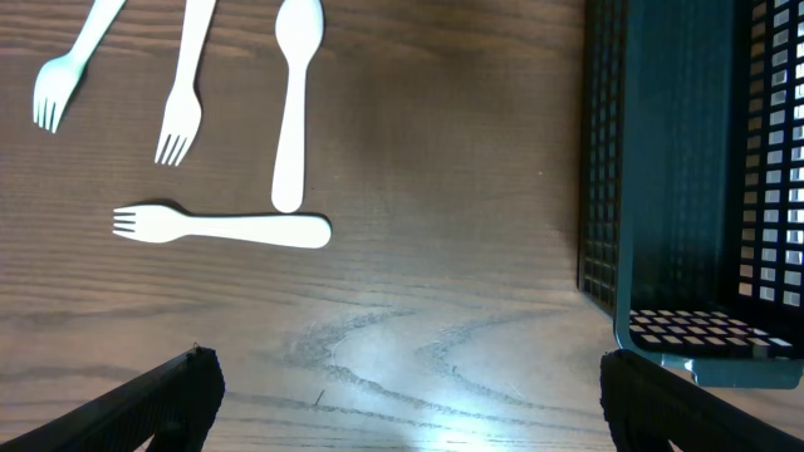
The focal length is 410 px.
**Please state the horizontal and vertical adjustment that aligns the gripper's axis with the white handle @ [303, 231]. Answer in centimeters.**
7.2 left; 6.1 down

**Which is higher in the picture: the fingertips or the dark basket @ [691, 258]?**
the dark basket @ [691, 258]

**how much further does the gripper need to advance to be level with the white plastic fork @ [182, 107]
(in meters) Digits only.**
0.230

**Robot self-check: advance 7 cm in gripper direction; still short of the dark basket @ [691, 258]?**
yep

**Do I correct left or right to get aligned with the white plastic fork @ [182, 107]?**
left

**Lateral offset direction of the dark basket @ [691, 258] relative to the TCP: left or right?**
right

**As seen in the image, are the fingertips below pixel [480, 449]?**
nope

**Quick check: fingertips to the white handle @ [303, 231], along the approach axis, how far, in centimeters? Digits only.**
19.2

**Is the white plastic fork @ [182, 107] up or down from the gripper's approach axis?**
up

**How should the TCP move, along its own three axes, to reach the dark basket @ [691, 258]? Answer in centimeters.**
20.7 right; 7.6 down; 18.2 forward

